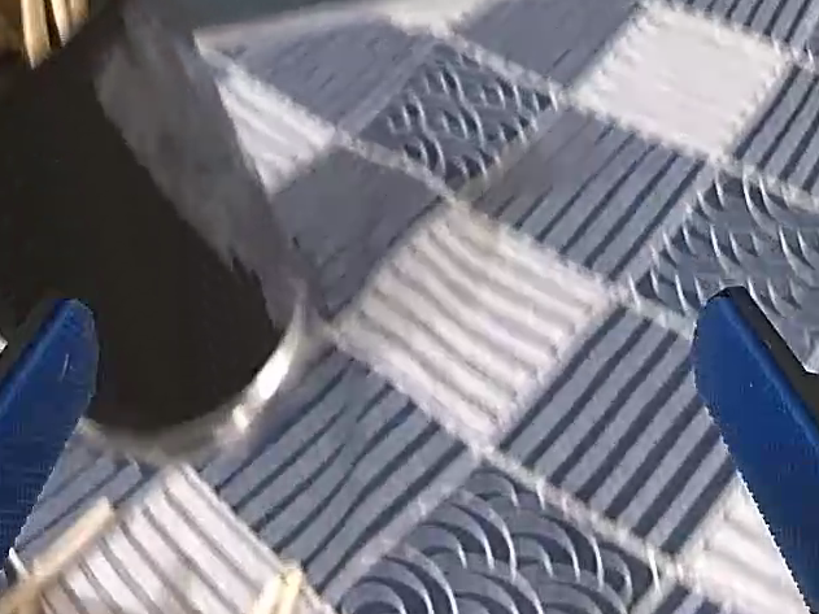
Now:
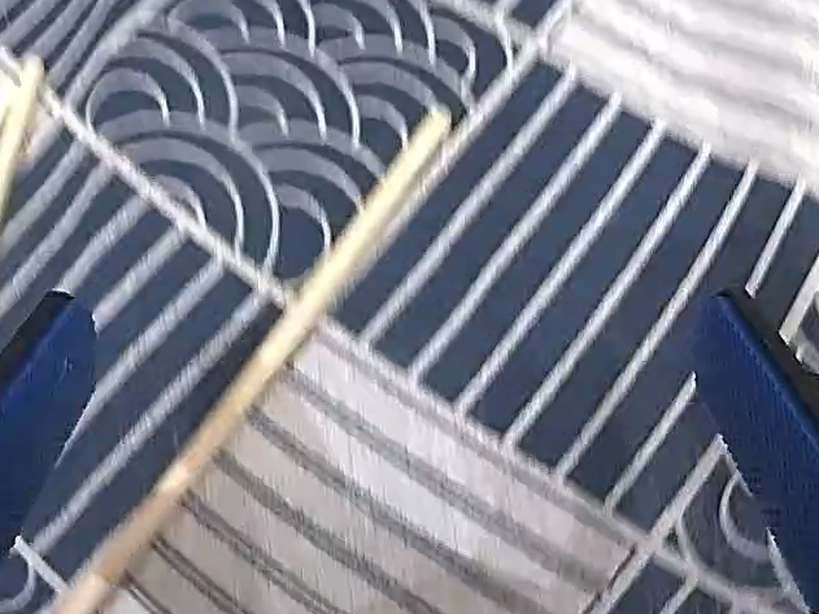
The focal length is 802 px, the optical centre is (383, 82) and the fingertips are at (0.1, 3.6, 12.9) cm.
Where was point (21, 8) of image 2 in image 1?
[277, 512]
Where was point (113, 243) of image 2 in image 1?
out of view
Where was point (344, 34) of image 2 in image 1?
[537, 563]
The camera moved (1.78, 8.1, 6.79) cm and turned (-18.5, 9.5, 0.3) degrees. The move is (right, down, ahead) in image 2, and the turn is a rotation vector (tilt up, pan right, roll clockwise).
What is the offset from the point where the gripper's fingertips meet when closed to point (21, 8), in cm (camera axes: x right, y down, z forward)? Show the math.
In image 1: (277, 512)
Lens distortion: too large to triangulate
Depth ≈ 19.0 cm
Right of the camera ≈ -9.3 cm
Down from the camera ≈ -1.9 cm
Offset = (right, down, depth) − fingertips = (-9.3, -1.9, 19.0) − (0.1, 3.6, 12.9) = (-9.4, -5.5, 6.1) cm
Between the fingers? no
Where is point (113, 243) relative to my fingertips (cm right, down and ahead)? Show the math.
In image 1: out of view, so can't triangulate
Depth ≈ 15.6 cm
Right of the camera ≈ -5.6 cm
Down from the camera ≈ 3.3 cm
Offset = (right, down, depth) − fingertips = (-5.6, 3.3, 15.6) − (0.1, 3.6, 12.9) = (-5.7, -0.3, 2.7) cm
Between the fingers? no
